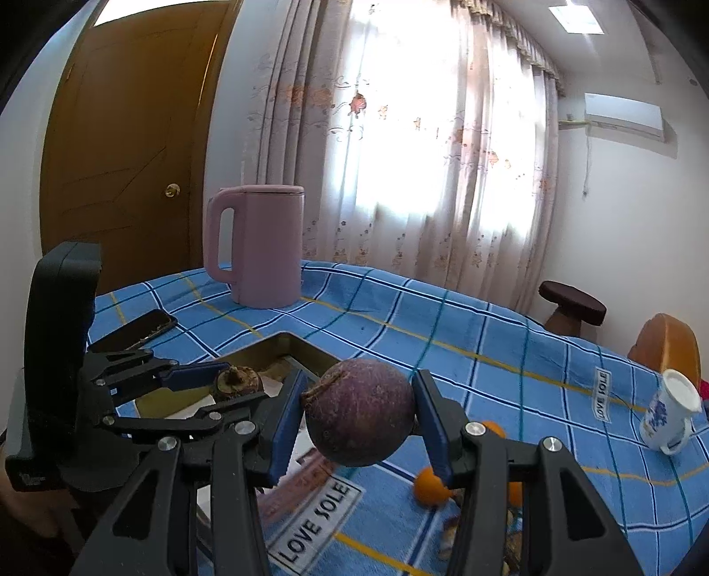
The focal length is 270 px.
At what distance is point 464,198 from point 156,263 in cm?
156.5

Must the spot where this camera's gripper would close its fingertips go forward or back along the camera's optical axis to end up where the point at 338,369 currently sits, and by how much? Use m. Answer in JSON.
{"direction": "back", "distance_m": 0.023}

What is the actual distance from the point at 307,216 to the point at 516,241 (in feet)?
5.266

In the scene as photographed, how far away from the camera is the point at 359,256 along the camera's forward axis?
1.262m

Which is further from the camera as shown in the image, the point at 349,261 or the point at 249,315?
the point at 349,261

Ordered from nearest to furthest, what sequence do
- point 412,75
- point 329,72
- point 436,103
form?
point 329,72 < point 412,75 < point 436,103

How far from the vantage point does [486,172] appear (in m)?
1.378

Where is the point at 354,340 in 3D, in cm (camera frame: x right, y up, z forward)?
(-0.4, -5.3, 40.1)

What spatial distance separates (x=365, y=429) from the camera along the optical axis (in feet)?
0.297

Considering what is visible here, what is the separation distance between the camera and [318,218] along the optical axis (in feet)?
3.515

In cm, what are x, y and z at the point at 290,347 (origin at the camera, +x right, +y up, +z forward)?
(-8.1, -5.1, 32.3)

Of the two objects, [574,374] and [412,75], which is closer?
[574,374]

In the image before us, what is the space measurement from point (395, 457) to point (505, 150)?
1.938 metres

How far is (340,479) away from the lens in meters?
0.192

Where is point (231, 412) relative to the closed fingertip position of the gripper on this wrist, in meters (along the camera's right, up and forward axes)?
(-0.074, -0.026, 0.009)

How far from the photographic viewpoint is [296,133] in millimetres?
885

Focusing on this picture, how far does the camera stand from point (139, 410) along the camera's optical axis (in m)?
0.177

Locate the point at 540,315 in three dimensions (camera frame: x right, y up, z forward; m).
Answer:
(1.660, -0.096, 2.067)

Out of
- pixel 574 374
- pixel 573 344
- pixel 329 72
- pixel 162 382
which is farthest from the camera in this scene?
pixel 329 72

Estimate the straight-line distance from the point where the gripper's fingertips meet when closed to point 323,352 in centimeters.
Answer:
16.4

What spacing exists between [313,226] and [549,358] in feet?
3.201

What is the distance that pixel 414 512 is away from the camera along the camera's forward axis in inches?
6.50

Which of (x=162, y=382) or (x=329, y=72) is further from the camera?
(x=329, y=72)

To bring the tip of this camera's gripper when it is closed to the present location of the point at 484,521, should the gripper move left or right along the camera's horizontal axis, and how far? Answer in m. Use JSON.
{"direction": "right", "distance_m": 0.026}

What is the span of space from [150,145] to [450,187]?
1.414m

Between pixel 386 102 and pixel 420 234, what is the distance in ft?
2.324

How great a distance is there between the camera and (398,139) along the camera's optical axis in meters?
1.089
